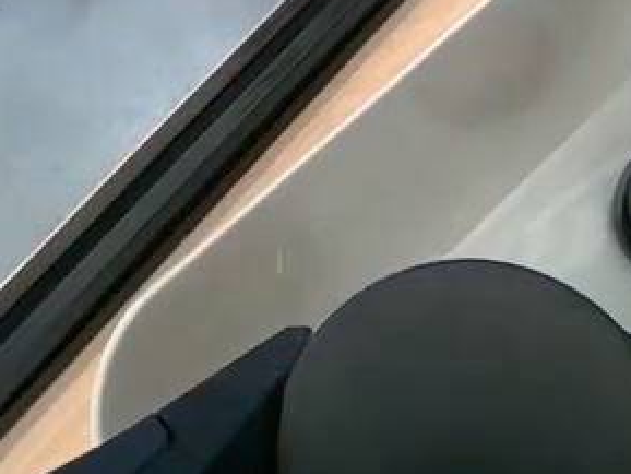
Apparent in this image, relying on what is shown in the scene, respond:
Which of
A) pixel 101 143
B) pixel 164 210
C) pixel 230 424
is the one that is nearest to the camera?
pixel 230 424

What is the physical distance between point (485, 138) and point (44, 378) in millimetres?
138

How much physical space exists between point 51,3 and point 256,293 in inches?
60.36

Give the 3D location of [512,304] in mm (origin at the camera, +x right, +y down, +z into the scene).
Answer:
(24, 8, 84)

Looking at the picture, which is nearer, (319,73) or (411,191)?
(411,191)

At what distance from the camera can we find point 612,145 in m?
0.199

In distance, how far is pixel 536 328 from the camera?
0.268ft

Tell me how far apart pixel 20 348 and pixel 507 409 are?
0.157 metres

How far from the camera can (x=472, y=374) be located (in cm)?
8.0

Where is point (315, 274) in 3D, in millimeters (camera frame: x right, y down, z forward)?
(0, 8, 149)

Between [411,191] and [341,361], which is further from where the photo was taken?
[411,191]

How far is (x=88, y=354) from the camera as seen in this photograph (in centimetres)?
20.8

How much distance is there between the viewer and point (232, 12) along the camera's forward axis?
4.562 ft

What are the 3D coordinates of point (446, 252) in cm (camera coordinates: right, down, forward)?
(3.7, 0.4, 19.5)

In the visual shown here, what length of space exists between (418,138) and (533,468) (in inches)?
3.21

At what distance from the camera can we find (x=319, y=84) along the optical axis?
0.739ft

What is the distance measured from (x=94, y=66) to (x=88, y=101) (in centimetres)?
8.1

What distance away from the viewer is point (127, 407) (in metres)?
0.117

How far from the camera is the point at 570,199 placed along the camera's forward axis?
7.72 inches

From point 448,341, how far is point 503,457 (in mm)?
14

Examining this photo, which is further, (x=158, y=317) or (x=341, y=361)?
(x=158, y=317)

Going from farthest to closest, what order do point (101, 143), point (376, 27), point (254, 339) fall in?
point (101, 143) → point (376, 27) → point (254, 339)

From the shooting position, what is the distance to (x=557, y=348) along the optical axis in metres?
0.080
